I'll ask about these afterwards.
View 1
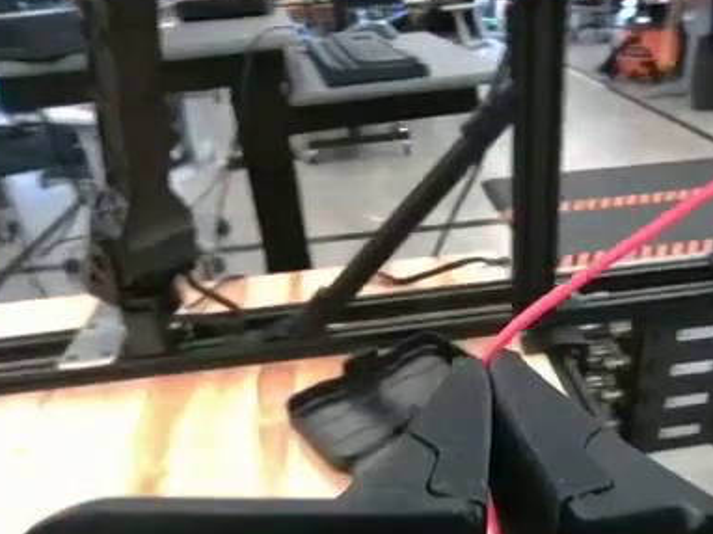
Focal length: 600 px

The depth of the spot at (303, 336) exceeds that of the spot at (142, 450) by 0.09 m.
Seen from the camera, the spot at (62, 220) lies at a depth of 2.90 m.
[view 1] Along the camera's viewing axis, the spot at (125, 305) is 0.56 m out.
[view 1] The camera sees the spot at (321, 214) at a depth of 2.89 m.
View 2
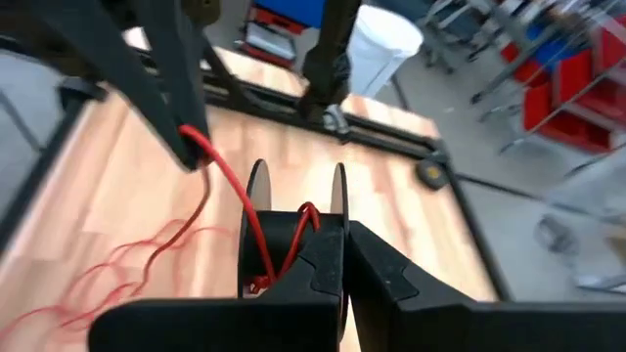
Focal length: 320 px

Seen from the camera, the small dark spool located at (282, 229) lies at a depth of 0.10 m.
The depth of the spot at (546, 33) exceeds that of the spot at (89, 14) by 2.67 m.
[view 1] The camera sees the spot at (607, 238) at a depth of 2.30 m.
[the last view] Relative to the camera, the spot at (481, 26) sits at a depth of 3.35 m.
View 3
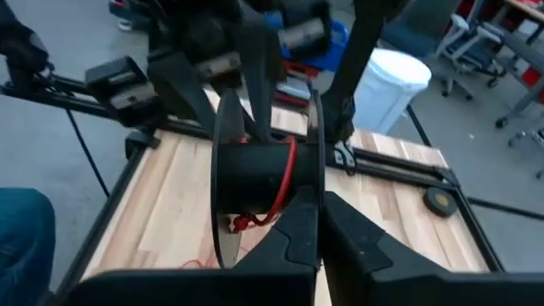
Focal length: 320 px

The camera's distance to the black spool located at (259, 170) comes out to 0.12 m.
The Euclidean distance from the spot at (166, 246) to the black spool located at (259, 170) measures 0.43 m.
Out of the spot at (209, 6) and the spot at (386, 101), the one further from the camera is the spot at (386, 101).
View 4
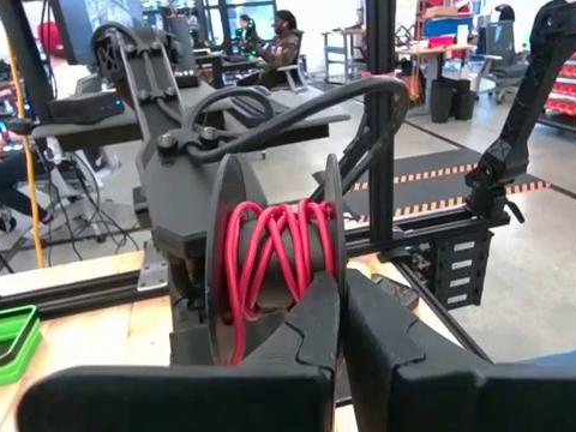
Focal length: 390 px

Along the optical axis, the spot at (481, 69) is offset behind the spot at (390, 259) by 3.99 m.
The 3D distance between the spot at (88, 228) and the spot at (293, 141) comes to 2.15 m.
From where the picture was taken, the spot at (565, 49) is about 0.60 m away.
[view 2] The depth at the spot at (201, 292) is 0.37 m.
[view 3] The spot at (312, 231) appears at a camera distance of 0.07 m.
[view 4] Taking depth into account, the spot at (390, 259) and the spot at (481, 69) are 4.95 m apart.
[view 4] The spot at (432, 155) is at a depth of 3.49 m.
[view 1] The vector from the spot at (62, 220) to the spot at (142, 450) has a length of 2.69 m.
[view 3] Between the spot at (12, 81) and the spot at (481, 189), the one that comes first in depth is the spot at (12, 81).
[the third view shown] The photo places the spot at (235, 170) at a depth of 0.12 m.
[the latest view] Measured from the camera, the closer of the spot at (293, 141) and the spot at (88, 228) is the spot at (293, 141).
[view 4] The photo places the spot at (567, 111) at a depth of 3.50 m.
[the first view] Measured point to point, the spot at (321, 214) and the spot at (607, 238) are 1.30 m apart.
